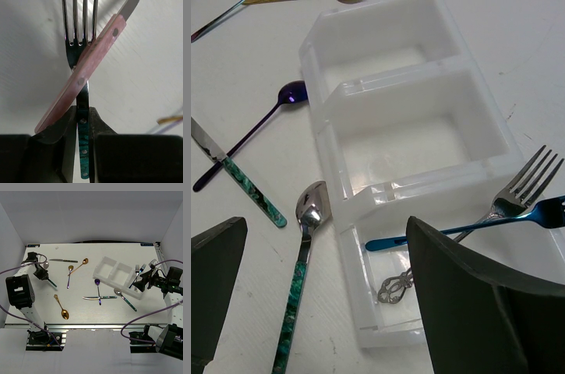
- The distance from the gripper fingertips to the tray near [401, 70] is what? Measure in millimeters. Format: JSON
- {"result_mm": 229}
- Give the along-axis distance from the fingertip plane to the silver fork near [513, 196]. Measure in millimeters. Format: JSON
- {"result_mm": 80}
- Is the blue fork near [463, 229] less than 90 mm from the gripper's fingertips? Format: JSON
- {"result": false}
